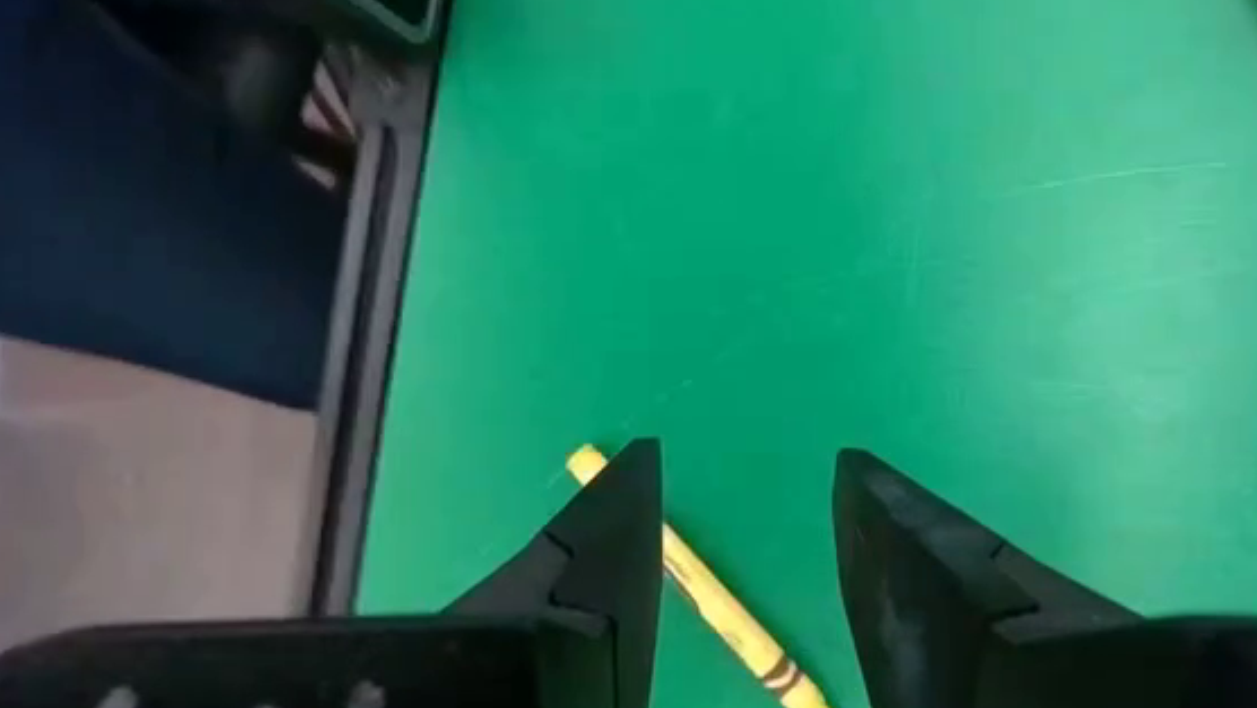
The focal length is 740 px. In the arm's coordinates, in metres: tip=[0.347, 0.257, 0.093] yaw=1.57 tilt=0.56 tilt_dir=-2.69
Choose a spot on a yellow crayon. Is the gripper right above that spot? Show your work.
Yellow crayon: at (729, 620)
Going straight down, the gripper lands at: (805, 472)
Error right in the image: about -0.018 m
Error up in the image: about -0.035 m
Image right, in the arm's axes = (cos(yaw), sin(yaw)) = (cos(1.57), sin(1.57)) = (0.001, 1.000)
Image up, in the arm's axes = (-sin(yaw), cos(yaw)) = (-1.000, 0.001)
Move = error right * image right + error up * image up = -0.018 * (0.001, 1.000) + (-0.035) * (-1.000, 0.001) = (0.035, -0.018) m
Target = tip + move = (0.347, 0.257) + (0.035, -0.018) = (0.382, 0.239) m
Length of the move = sqrt(0.035^2 + (-0.018)^2) = 0.039 m
Lined up (within 0.02 m)? 0.039 >= 0.02, so no
